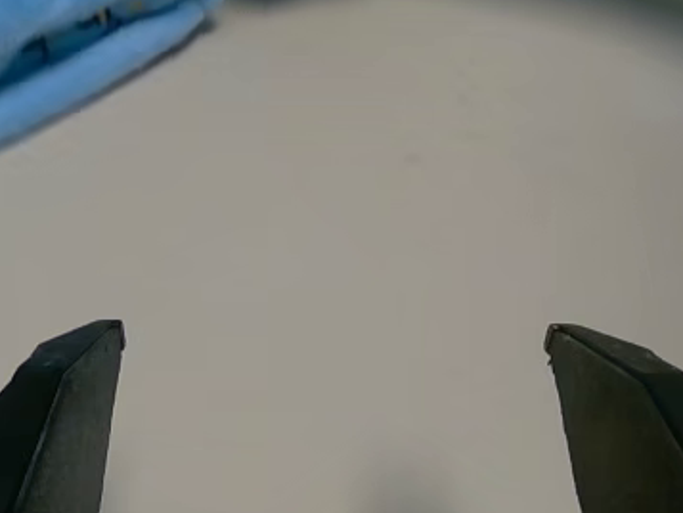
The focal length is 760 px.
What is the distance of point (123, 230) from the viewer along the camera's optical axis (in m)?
0.240

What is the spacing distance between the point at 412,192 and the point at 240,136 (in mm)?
68

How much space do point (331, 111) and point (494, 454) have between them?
15.3 centimetres

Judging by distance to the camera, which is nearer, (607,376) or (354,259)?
(607,376)

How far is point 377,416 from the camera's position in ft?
0.641

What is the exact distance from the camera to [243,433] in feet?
0.619

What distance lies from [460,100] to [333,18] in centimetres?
8.2

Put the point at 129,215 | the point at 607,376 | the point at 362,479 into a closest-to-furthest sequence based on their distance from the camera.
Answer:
the point at 607,376
the point at 362,479
the point at 129,215

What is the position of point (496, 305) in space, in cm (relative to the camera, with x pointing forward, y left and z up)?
(22.6, -4.5, -1.4)

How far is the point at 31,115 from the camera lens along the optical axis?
0.272 m

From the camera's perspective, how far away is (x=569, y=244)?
0.246 m

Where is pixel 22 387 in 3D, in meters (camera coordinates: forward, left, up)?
(0.090, 0.040, -0.016)

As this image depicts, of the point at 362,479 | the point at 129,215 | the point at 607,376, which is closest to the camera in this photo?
the point at 607,376

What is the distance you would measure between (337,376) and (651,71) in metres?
0.208

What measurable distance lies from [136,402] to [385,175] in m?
0.121

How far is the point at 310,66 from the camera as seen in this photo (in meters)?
0.317

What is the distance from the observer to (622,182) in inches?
10.65

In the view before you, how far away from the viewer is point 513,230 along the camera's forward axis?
250 millimetres

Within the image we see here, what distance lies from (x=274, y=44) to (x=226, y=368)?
17.6cm

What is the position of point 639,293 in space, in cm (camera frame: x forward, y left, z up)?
(23.3, -8.8, -1.1)

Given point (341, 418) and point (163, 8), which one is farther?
point (163, 8)

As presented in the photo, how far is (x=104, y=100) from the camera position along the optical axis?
293 mm
